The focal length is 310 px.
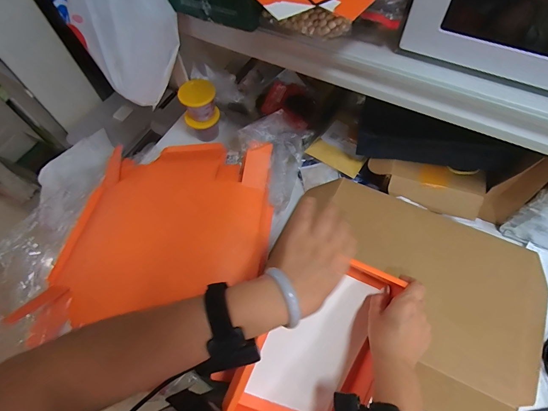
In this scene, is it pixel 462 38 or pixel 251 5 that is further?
pixel 251 5

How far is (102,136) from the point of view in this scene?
136.0 cm

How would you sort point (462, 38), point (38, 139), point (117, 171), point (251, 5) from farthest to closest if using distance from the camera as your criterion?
point (38, 139) → point (117, 171) → point (251, 5) → point (462, 38)

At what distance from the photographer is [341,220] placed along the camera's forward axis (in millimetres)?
362

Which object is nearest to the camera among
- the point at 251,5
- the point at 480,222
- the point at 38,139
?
the point at 251,5

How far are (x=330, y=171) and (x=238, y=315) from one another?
45.8cm

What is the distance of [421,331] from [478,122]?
0.351 metres

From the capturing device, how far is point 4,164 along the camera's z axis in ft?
5.895

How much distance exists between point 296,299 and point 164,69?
1.571ft

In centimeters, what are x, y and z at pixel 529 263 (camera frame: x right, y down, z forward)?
(43.2, 9.8, 51.2)

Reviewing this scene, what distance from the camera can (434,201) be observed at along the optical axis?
591 mm

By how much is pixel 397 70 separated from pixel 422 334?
0.398 meters

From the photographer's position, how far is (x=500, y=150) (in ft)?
1.822

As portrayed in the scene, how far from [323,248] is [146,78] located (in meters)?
0.456

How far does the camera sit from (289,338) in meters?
0.438

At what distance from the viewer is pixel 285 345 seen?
43.7 centimetres

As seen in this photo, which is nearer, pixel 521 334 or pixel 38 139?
pixel 521 334

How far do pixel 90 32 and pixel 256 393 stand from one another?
637mm

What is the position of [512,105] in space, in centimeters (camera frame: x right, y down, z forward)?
(36.2, -15.1, 47.0)

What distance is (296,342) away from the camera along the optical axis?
17.36 inches

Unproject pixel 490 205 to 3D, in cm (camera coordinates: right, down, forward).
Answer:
(45.4, 0.1, 64.2)

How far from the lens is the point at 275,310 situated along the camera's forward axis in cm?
31.4

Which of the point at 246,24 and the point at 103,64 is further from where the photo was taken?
the point at 103,64
